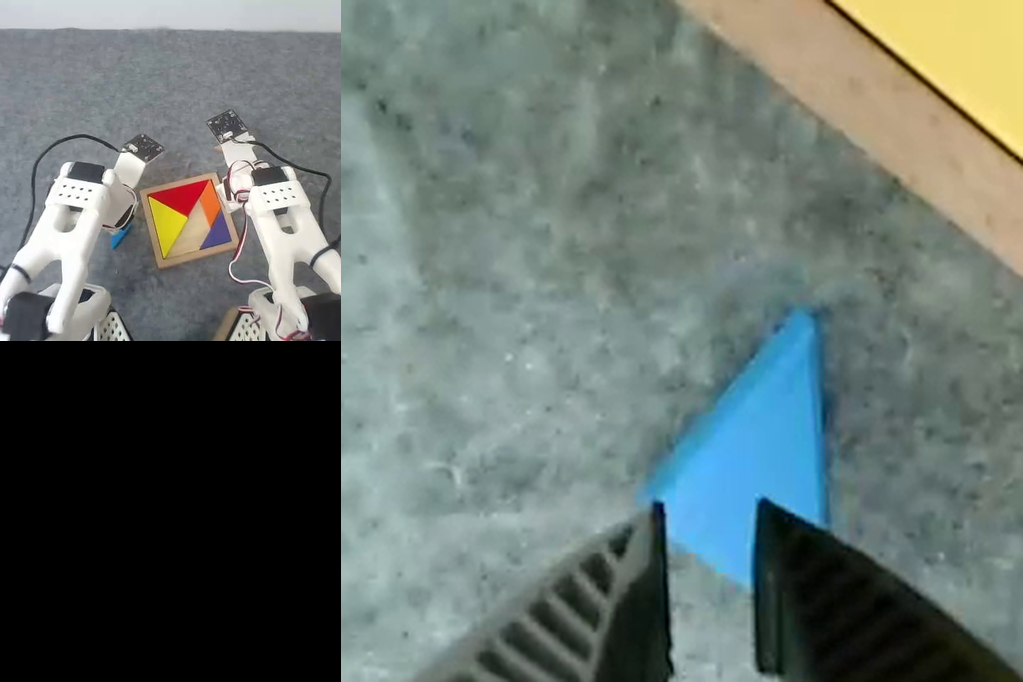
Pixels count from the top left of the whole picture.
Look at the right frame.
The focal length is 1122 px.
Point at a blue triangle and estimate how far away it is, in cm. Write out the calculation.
Location: (758, 454)
Edge pixels: (716, 405), (826, 501)
Apparent size = √((826 - 716)² + (501 - 405)²) = 146 px
Actual size ≈ 2.0 cm
Depth = focal length · actual size / apparent size = 1122 · 2.0 / 146 = 15.4 cm
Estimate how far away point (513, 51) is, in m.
0.129
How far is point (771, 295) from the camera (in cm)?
14.4
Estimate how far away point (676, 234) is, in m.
0.140
